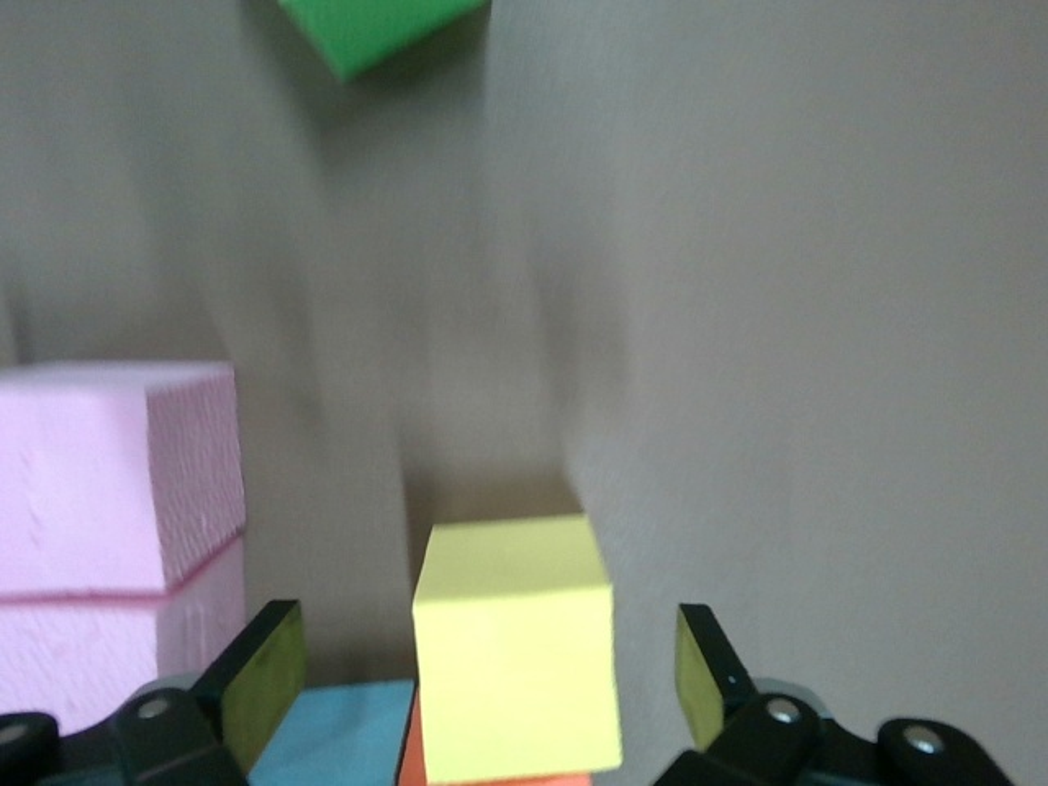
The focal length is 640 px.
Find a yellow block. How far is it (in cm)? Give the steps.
Position in the image: (516, 644)
Endpoints: (416, 649), (613, 649)
Apparent span = 613 - 416 = 197 px
True span ≈ 5.1 cm
Depth = focal length · true span / apparent span = 640 · 5.1 / 197 = 16.6 cm
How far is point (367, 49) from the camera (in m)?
0.204
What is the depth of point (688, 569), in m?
0.247
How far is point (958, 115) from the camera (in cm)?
22.6
